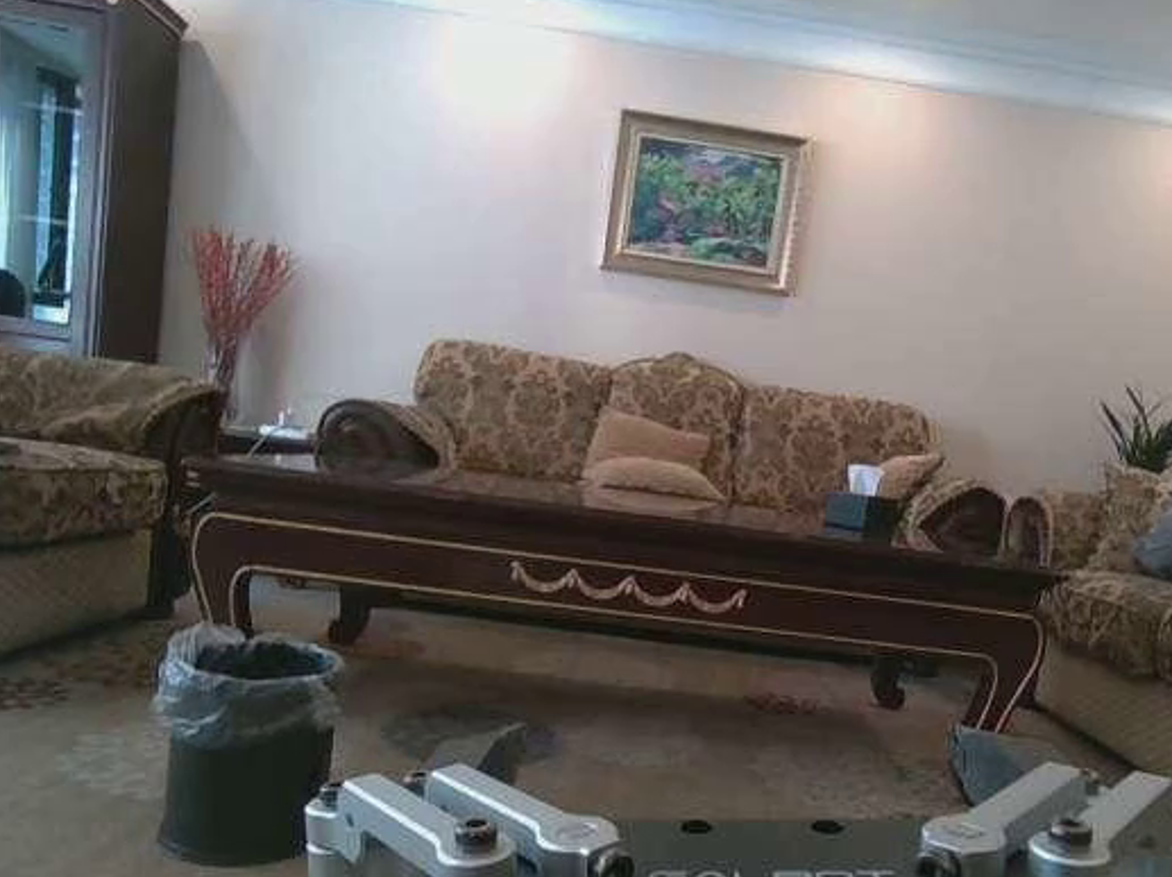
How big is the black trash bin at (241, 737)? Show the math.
Real span ~ 33.7 cm
Edges: (226, 864), (254, 639)
Apparent span = sqrt((254 - 226)**2 + (864 - 639)**2) = 227 px
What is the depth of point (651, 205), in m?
3.733
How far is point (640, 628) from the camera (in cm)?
282.2
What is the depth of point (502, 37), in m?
3.660
